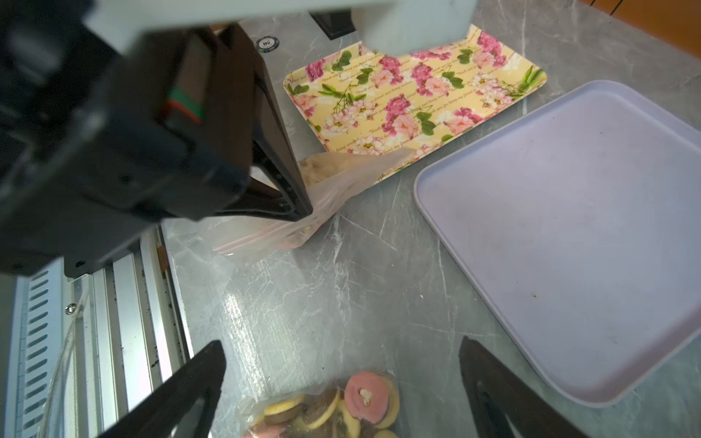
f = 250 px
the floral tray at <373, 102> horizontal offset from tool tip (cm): right by 3.8
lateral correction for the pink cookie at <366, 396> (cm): right by 1.6
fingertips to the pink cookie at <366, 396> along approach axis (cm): 3.9
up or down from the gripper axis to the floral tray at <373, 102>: up
